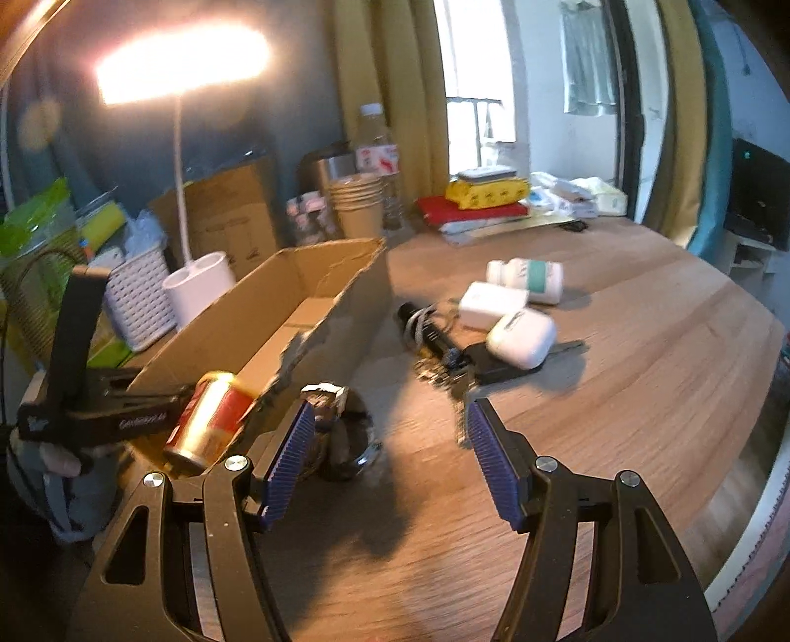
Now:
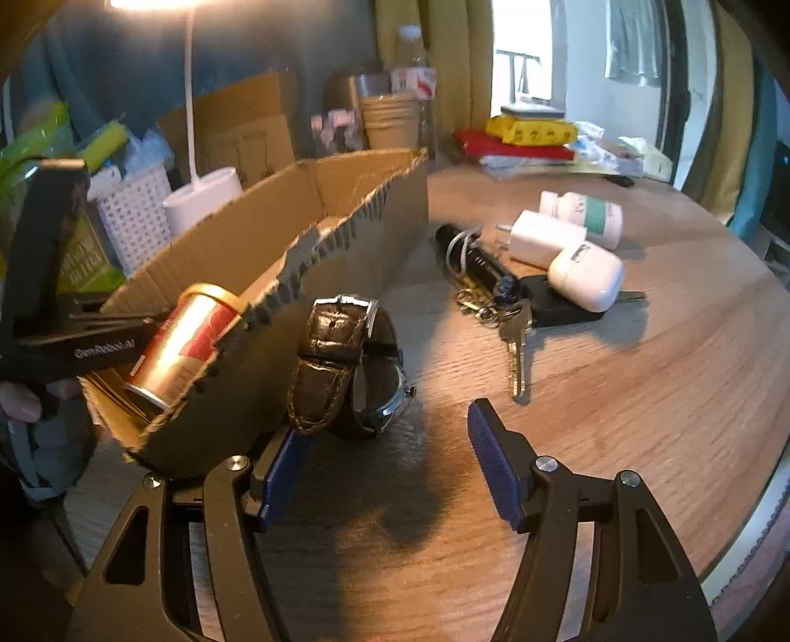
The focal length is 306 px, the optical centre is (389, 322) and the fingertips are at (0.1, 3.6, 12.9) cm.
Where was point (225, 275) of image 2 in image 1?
[225, 357]
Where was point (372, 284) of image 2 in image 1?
[347, 362]
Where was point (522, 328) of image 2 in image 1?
[465, 390]
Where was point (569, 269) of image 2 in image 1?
[502, 338]
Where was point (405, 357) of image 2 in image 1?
[374, 421]
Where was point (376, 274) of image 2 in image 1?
[350, 354]
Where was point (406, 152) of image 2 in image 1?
[369, 241]
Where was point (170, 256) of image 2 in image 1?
[179, 342]
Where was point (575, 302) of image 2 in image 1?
[510, 363]
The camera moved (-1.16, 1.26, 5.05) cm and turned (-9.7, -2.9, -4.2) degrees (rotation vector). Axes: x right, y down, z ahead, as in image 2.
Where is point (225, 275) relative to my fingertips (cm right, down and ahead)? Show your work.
Match in image 1: (225, 357)
Lens distortion: too large to triangulate
Depth ~ 20.4 cm
Right of the camera ~ -12.4 cm
Down from the camera ~ -3.6 cm
From the fingertips = (right, down, depth) - fingertips = (-12.4, -3.6, 20.4) - (0.1, 3.6, 12.9) = (-12.5, -7.2, 7.5) cm
Between the fingers? no
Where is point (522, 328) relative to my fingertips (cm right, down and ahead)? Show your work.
Match in image 1: (465, 390)
Lens distortion: too large to triangulate
Depth ~ 15.6 cm
Right of the camera ~ 7.3 cm
Down from the camera ~ 0.3 cm
From the fingertips = (right, down, depth) - fingertips = (7.3, 0.3, 15.6) - (0.1, 3.6, 12.9) = (7.2, -3.3, 2.7) cm
Between the fingers? no
